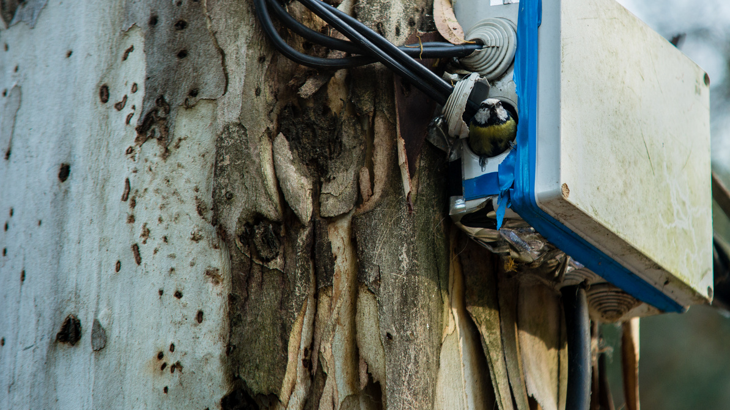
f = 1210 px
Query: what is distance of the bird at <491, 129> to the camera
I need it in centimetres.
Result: About 63.3 centimetres from the camera.
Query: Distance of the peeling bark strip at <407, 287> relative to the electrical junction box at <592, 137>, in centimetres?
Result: Estimated: 12.6 centimetres.
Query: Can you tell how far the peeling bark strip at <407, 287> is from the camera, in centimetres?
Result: The peeling bark strip at <407, 287> sits about 62.8 centimetres away.
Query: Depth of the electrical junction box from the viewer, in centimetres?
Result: Estimated at 63.9 centimetres.
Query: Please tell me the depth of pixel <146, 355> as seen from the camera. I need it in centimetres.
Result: Close to 59.0 centimetres.
